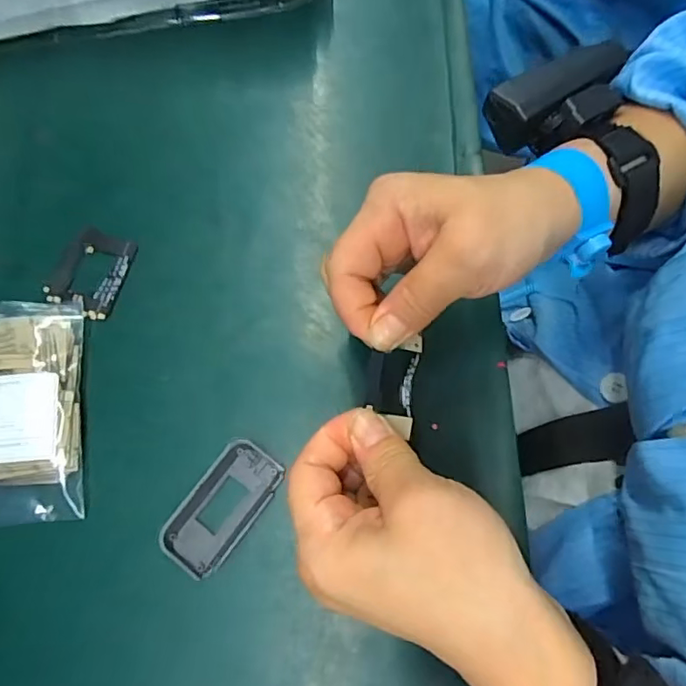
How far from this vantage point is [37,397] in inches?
12.35

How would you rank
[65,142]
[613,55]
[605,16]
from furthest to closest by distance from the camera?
1. [605,16]
2. [65,142]
3. [613,55]

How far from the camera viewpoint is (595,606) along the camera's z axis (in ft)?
1.076

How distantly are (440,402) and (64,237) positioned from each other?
0.270 meters

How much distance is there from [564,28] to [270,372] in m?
0.527

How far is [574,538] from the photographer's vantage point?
1.145 feet

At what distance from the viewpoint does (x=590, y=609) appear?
0.331 m

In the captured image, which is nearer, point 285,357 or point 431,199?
point 431,199

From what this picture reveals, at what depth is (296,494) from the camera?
8.73 inches

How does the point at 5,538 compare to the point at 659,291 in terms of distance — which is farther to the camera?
the point at 5,538

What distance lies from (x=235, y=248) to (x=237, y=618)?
0.741 ft

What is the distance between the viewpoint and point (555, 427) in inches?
14.34

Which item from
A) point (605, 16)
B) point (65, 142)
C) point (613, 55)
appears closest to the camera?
point (613, 55)

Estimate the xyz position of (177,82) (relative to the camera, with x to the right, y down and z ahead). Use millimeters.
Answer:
(-124, -195, 402)

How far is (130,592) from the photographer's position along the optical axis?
299mm

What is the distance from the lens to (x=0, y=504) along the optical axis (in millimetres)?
310

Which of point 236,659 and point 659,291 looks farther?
point 236,659

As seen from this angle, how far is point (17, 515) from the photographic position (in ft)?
1.010

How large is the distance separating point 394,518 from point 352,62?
0.346m

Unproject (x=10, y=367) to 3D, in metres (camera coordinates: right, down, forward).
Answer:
(-0.197, 0.015, 0.318)

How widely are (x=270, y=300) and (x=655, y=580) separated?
253mm

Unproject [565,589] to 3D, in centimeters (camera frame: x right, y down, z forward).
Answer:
(14.5, 16.0, 35.0)
